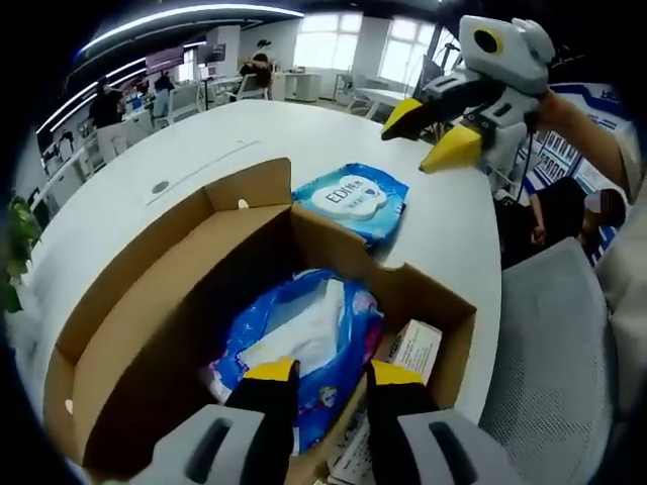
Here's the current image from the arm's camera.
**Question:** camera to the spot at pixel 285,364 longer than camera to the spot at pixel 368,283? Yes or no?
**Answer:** no

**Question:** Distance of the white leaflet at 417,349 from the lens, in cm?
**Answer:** 12.3 cm

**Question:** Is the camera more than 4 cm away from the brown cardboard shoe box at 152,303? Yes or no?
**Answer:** yes

